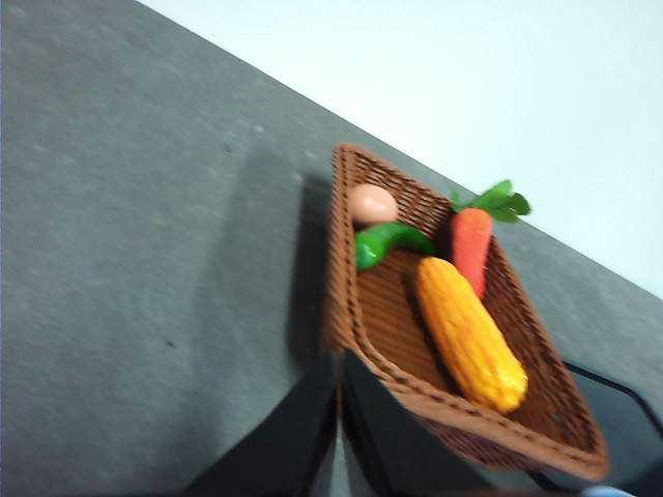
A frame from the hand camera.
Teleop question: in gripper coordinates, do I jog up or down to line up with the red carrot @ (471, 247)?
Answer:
down
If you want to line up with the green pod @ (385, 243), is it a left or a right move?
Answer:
right
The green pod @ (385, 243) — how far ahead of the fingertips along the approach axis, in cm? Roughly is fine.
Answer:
27 centimetres
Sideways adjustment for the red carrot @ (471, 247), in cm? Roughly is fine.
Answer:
12 centimetres right
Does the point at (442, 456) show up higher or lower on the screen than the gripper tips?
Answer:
lower
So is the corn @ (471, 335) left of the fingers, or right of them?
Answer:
right
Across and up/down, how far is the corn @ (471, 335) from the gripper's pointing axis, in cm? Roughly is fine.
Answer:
9 centimetres right / 10 centimetres down
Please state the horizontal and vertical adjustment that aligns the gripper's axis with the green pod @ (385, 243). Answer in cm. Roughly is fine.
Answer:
4 centimetres right / 6 centimetres down
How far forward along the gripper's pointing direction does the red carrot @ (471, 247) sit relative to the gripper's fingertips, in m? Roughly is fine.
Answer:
0.30 metres
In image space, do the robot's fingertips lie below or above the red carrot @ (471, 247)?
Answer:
below
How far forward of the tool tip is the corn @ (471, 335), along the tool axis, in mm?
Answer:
184 millimetres
